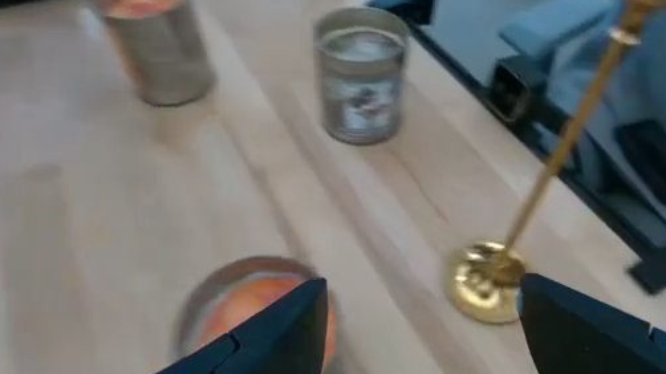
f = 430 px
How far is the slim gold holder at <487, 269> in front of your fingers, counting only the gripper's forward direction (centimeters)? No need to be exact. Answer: 18 cm.
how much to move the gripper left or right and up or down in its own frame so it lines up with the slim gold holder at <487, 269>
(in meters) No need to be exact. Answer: Right: 0.07 m, down: 0.09 m.
